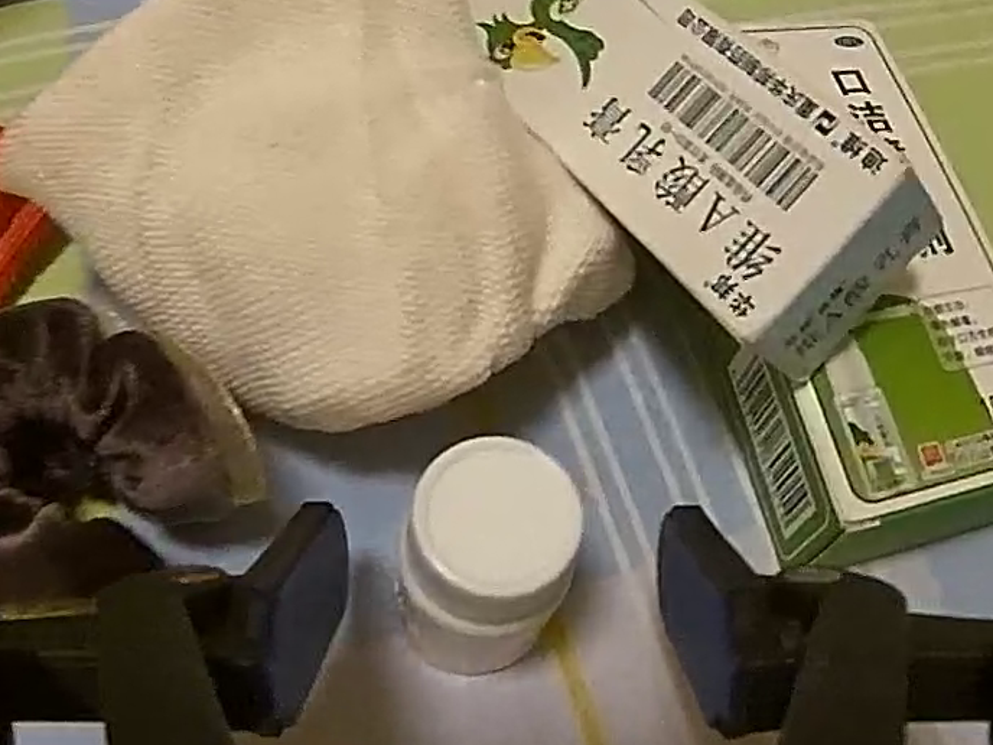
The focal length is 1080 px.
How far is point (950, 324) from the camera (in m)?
0.195
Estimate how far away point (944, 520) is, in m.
0.191
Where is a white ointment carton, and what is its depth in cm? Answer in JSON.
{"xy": [681, 113], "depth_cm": 18.5}
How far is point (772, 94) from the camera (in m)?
0.177
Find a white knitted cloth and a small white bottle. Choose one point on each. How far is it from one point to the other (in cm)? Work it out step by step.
White knitted cloth: at (306, 186), depth ≈ 16.8 cm
Small white bottle: at (490, 566), depth ≈ 13.9 cm
Difference in the image plane ≈ 6.0 cm
Depth difference = 16.8 - 13.9 = 2.9 cm
Distance = √(difference in the image plane² + depth difference²) = √(6.0² + 2.9²) = 6.7 cm
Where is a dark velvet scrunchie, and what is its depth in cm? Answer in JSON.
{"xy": [48, 461], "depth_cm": 15.9}
